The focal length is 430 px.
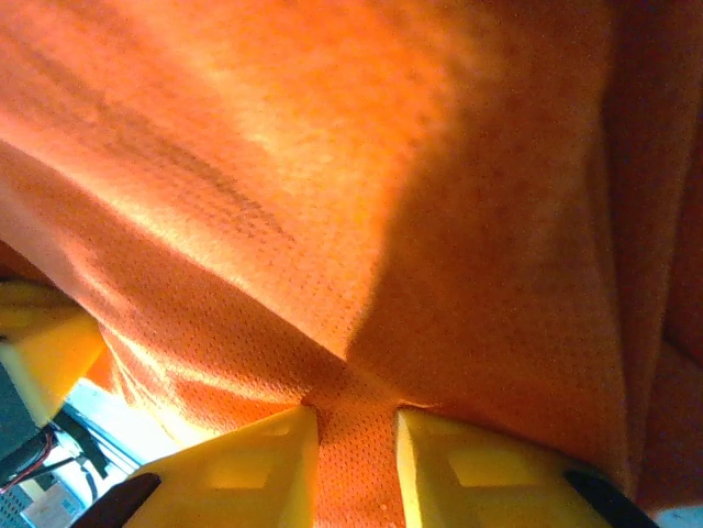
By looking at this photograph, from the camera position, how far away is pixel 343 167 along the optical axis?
0.245 ft

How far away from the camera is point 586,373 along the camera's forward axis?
0.070 m

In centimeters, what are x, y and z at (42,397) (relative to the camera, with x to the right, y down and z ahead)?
(-10.1, 4.2, 13.9)

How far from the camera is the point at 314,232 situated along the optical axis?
8.3 cm

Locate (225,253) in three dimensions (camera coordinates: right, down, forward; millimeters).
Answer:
(-29, -3, 97)

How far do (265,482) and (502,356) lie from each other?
44 mm

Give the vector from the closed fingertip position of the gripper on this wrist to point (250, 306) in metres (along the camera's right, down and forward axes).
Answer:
(-0.026, -0.025, 0.011)

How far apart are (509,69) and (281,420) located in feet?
0.231

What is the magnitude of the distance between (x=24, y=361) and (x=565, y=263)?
15.2cm

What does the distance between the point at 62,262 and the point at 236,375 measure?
7.2 centimetres

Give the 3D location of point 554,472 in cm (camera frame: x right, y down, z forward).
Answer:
(3.0, 3.0, 6.3)

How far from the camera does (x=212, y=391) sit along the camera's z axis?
0.121 meters

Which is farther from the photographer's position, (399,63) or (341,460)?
(341,460)

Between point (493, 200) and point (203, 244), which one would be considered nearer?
point (493, 200)

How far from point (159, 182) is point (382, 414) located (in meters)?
0.073

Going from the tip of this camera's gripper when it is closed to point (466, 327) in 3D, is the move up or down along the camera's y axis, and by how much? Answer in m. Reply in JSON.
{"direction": "up", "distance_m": 0.024}

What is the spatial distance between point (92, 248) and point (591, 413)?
13.0 centimetres

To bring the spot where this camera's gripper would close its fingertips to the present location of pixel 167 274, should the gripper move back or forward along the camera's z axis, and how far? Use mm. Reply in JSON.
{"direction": "forward", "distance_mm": 22}

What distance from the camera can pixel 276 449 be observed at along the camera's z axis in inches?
2.82

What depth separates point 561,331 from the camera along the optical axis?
0.226ft

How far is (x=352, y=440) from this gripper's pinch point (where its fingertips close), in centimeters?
1.1

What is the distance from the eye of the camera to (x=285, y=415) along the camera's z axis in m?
0.084

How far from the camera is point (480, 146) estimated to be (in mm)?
63

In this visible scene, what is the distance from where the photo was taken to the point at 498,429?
0.264 ft
